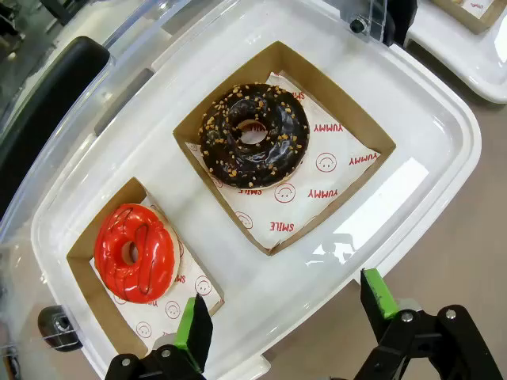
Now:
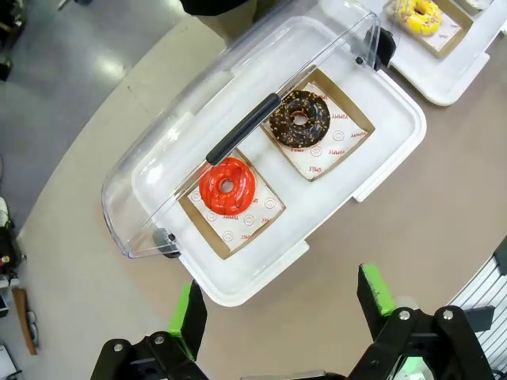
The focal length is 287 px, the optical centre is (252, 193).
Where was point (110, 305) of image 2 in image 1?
hidden
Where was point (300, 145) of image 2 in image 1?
[251, 182]
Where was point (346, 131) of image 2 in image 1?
[341, 154]
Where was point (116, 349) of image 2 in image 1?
on the gripper
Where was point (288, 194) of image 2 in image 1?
[233, 273]
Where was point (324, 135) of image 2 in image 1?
[298, 163]
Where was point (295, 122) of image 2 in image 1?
[242, 139]
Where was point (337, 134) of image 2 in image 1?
[323, 159]
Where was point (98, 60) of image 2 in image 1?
hidden
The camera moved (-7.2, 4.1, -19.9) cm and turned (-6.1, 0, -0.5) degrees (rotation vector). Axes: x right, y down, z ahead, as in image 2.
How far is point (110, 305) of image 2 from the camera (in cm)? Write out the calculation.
Same point in image 1: hidden, so can't triangulate
Depth by eye ≈ 154.7 cm
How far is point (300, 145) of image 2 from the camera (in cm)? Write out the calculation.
Same point in image 1: (251, 182)
Lens distortion: small
Without the rotation = (251, 182) rotated by (6.1, 0, 0.5) degrees = (251, 151)
Shift in x = 251 - 300 = -49 px
Pixels from centre = 251 - 252 = -1 px
Depth = (focal length × move right - pixels from centre × move ahead) / shift = (287 × (-7.2) - (-1) × (-19.9)) / (-49) = (-2066.4 - 19.9) / (-49) = -2086.3 / (-49) = 42.6 cm
